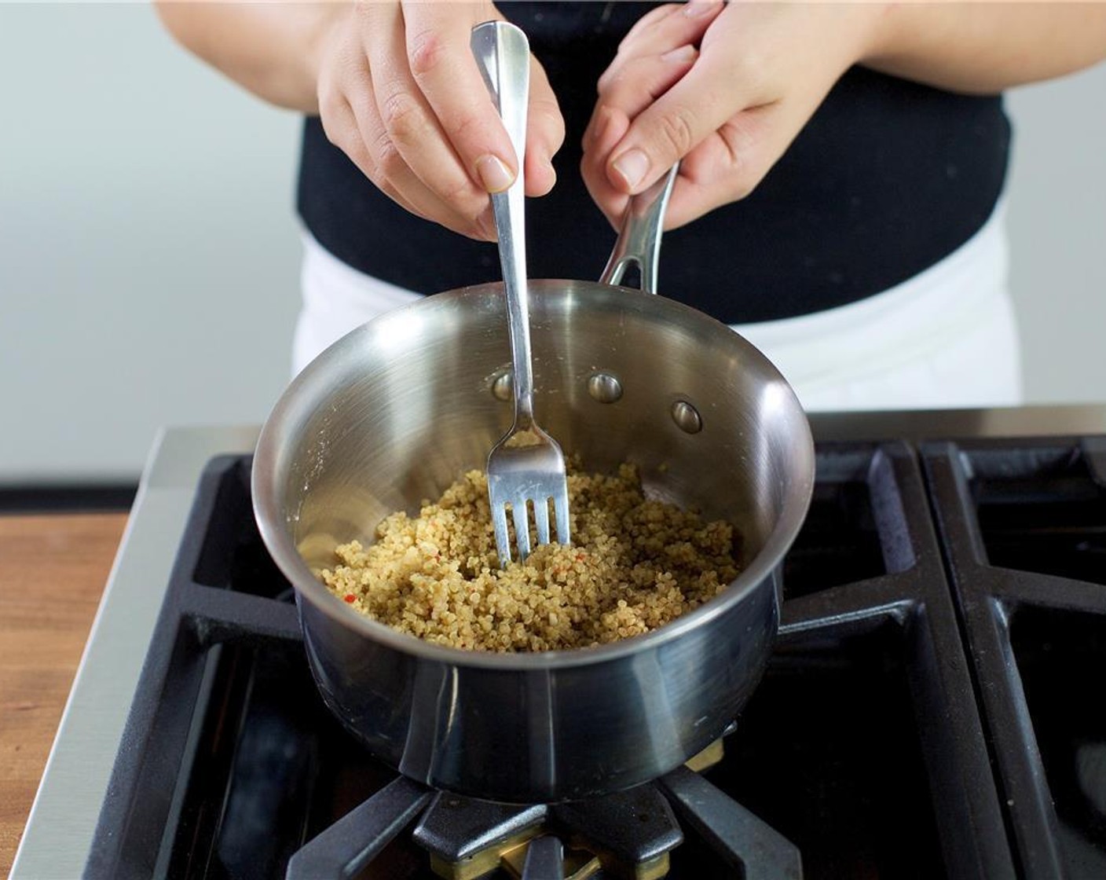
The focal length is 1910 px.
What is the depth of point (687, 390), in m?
0.642
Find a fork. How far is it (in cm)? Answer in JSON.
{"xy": [542, 451], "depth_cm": 64.6}
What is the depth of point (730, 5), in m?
0.717
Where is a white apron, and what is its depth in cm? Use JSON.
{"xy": [818, 348], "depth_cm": 83.3}
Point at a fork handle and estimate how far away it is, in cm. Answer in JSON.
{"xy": [510, 203], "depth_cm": 62.9}
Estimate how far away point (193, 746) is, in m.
0.621
